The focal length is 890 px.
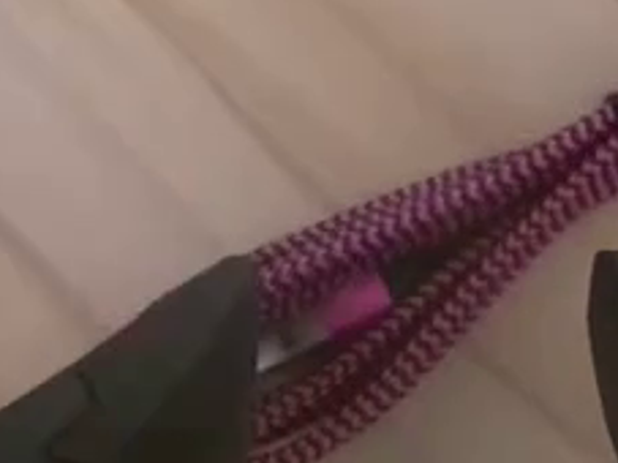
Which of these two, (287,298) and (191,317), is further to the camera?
(287,298)

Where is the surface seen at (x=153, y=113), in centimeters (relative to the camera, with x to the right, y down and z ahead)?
(-2.5, -1.9, 14.2)

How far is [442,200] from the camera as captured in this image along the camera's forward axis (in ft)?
0.426

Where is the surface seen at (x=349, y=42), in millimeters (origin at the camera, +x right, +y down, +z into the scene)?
(7, -30, 140)

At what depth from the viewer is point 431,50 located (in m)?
0.138

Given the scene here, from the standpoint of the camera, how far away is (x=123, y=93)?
0.143 m

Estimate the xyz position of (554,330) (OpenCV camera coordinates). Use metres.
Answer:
(0.037, 0.015, 0.134)

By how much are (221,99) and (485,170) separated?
4.3cm

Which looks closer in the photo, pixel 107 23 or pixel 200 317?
pixel 200 317

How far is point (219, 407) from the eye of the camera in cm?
8.4

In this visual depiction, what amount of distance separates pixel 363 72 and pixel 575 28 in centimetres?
3.4

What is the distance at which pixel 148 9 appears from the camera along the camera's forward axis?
0.143 metres

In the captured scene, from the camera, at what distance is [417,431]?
0.445ft

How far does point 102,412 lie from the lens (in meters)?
0.068

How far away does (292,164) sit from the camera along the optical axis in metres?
0.140

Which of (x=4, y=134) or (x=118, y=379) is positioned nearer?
(x=118, y=379)

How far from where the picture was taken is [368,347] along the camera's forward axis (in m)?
0.132

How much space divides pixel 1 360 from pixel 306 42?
69 millimetres
